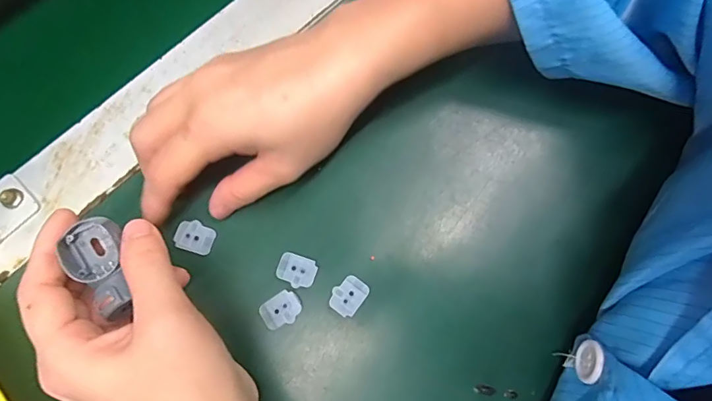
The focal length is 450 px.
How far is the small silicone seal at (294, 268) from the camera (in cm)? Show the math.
Edge pixels: (277, 265), (314, 278)
True span ≈ 2.2 cm
Span in the image = √((314 - 277)² + (278 - 265)²) = 39 px
Distance = focal length · true span / span in the image = 450 · 2.2 / 39 = 25.4 cm
